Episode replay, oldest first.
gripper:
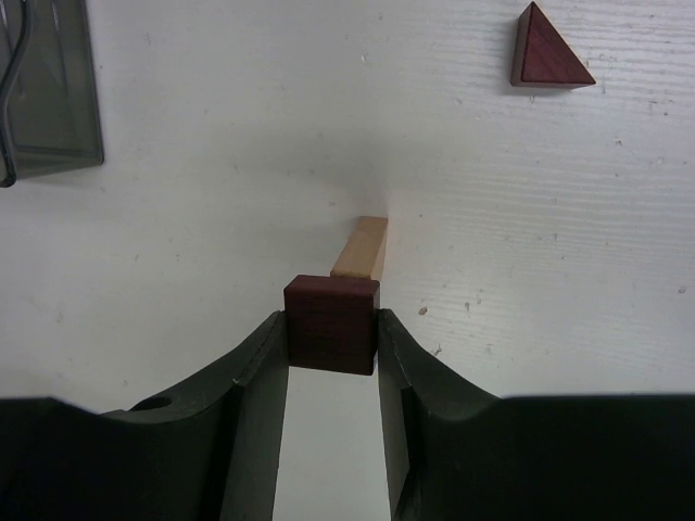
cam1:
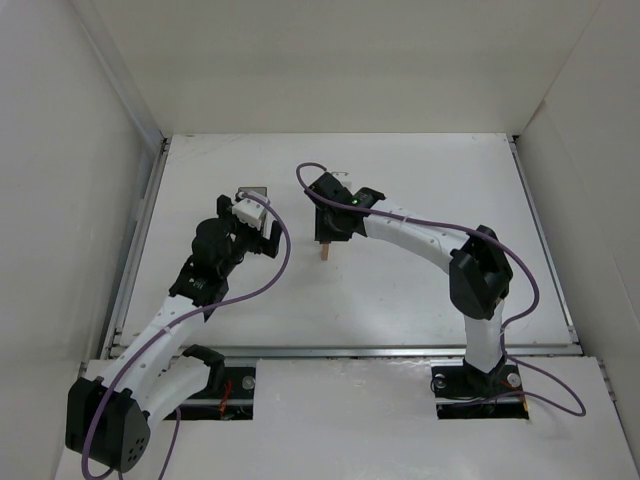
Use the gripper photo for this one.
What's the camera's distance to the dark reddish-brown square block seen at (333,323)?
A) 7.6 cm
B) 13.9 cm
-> B
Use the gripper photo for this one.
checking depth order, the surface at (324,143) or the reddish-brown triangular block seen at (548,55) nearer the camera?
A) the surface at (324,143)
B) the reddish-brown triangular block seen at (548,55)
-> B
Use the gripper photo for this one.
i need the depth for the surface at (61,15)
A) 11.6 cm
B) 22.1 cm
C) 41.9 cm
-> B
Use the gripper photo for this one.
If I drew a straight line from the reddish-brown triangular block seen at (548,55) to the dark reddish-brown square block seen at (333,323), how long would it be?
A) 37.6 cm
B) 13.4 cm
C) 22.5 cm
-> B
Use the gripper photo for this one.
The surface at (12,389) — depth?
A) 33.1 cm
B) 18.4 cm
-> A
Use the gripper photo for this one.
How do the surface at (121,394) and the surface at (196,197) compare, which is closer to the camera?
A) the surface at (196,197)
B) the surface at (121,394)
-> A
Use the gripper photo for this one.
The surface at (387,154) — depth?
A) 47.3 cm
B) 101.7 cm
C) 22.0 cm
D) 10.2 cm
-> C
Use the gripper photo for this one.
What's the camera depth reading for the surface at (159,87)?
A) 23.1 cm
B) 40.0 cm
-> A
